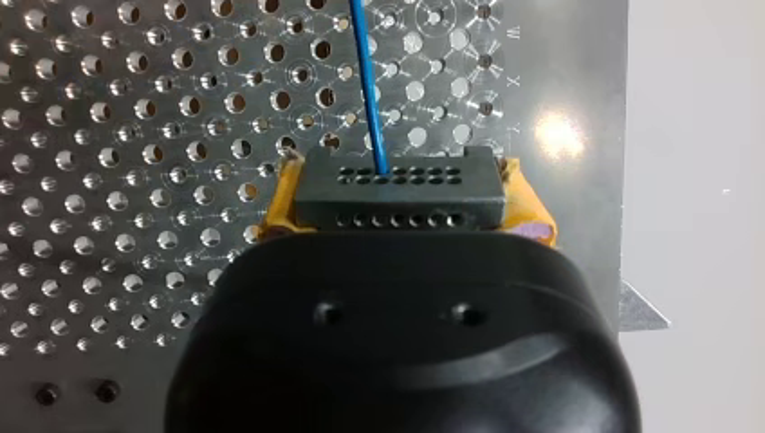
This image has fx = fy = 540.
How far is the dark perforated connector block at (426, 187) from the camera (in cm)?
12.3
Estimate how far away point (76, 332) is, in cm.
26.5
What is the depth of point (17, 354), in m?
0.268
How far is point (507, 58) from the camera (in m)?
0.235
